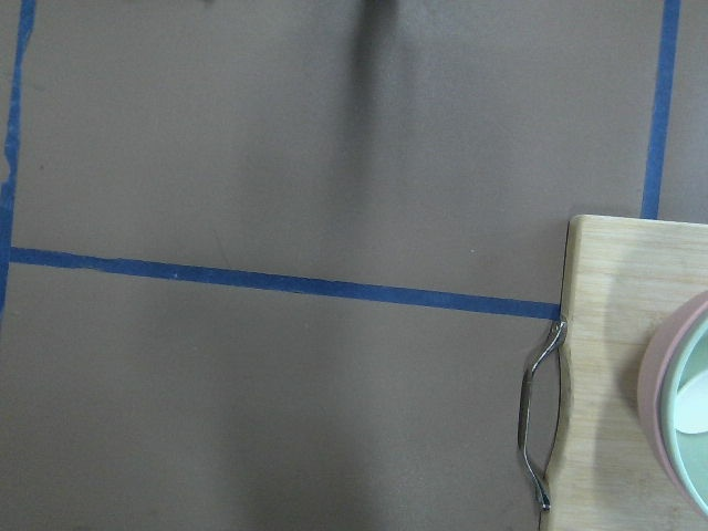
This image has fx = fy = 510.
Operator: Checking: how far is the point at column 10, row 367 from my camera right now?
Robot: 32.6 centimeters
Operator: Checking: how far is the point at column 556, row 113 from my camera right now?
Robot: 31.6 centimeters
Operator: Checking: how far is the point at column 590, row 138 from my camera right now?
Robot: 31.6 centimeters
